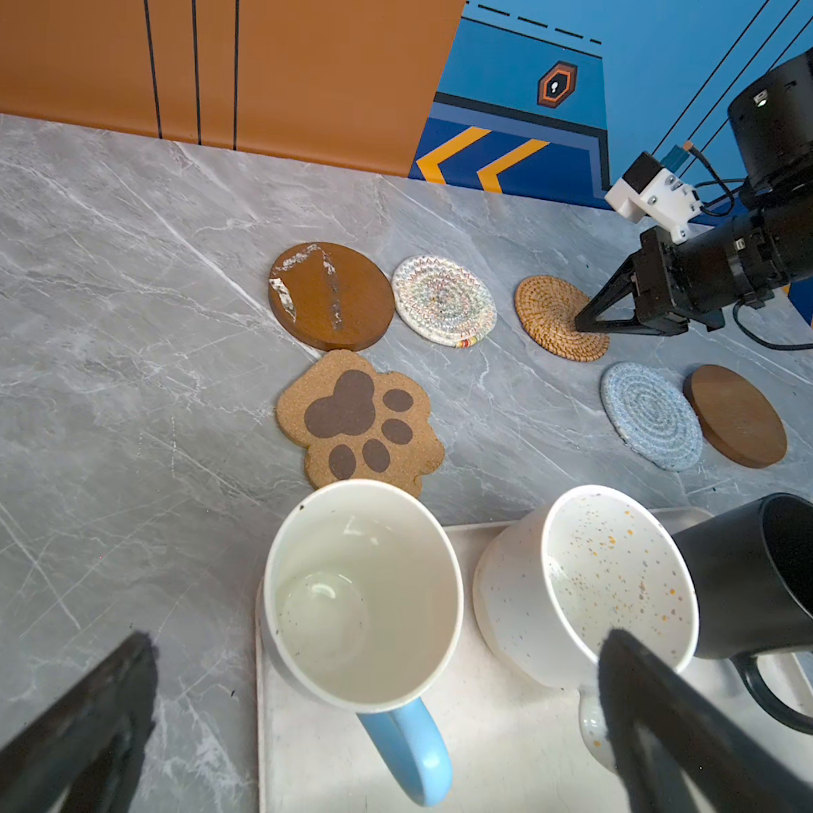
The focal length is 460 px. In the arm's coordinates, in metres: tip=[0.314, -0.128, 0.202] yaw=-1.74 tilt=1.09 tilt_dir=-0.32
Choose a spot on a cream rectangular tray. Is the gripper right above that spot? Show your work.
Cream rectangular tray: at (525, 766)
Spot straight below the gripper: (306, 692)
Offset right in the picture ≈ 0.144 m
Offset up in the picture ≈ -0.026 m
Picture right, in the arm's axes = (cos(yaw), sin(yaw)) = (cos(-1.74), sin(-1.74)) = (-0.168, -0.986)
Picture up, in the arm's axes = (-sin(yaw), cos(yaw)) = (0.986, -0.168)
Move = offset right * picture right + offset up * picture up = 0.144 * (-0.168, -0.986) + (-0.026) * (0.986, -0.168) = (-0.050, -0.138) m
Goal = tip + move = (0.314, -0.128) + (-0.050, -0.138) = (0.264, -0.266) m
Distance to move = sqrt((-0.050)^2 + (-0.138)^2) = 0.147 m
Lined up (within 0.02 m)? 0.147 >= 0.02, so no
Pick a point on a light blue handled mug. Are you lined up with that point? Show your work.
Light blue handled mug: at (362, 588)
Spot straight below the gripper: (306, 692)
Offset right in the picture ≈ 0.043 m
Offset up in the picture ≈ 0.056 m
Picture right, in the arm's axes = (cos(yaw), sin(yaw)) = (cos(-1.74), sin(-1.74)) = (-0.168, -0.986)
Picture up, in the arm's axes = (-sin(yaw), cos(yaw)) = (0.986, -0.168)
Move = offset right * picture right + offset up * picture up = 0.043 * (-0.168, -0.986) + 0.056 * (0.986, -0.168) = (0.048, -0.052) m
Goal = tip + move = (0.314, -0.128) + (0.048, -0.052) = (0.362, -0.180) m
Distance to move = sqrt(0.048^2 + (-0.052)^2) = 0.071 m
Lined up (within 0.02 m)? 0.071 >= 0.02, so no
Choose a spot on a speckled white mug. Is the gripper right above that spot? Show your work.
Speckled white mug: at (583, 571)
Spot straight below the gripper: (306, 692)
Offset right in the picture ≈ 0.191 m
Offset up in the picture ≈ 0.071 m
Picture right, in the arm's axes = (cos(yaw), sin(yaw)) = (cos(-1.74), sin(-1.74)) = (-0.168, -0.986)
Picture up, in the arm's axes = (-sin(yaw), cos(yaw)) = (0.986, -0.168)
Move = offset right * picture right + offset up * picture up = 0.191 * (-0.168, -0.986) + 0.071 * (0.986, -0.168) = (0.038, -0.200) m
Goal = tip + move = (0.314, -0.128) + (0.038, -0.200) = (0.352, -0.328) m
Distance to move = sqrt(0.038^2 + (-0.200)^2) = 0.204 m
Lined up (within 0.02 m)? 0.204 >= 0.02, so no
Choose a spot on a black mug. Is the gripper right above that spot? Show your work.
Black mug: at (778, 602)
Spot straight below the gripper: (306, 692)
Offset right in the picture ≈ 0.263 m
Offset up in the picture ≈ 0.044 m
Picture right, in the arm's axes = (cos(yaw), sin(yaw)) = (cos(-1.74), sin(-1.74)) = (-0.168, -0.986)
Picture up, in the arm's axes = (-sin(yaw), cos(yaw)) = (0.986, -0.168)
Move = offset right * picture right + offset up * picture up = 0.263 * (-0.168, -0.986) + 0.044 * (0.986, -0.168) = (-0.001, -0.267) m
Goal = tip + move = (0.314, -0.128) + (-0.001, -0.267) = (0.313, -0.395) m
Distance to move = sqrt((-0.001)^2 + (-0.267)^2) = 0.267 m
Lined up (within 0.02 m)? 0.267 >= 0.02, so no
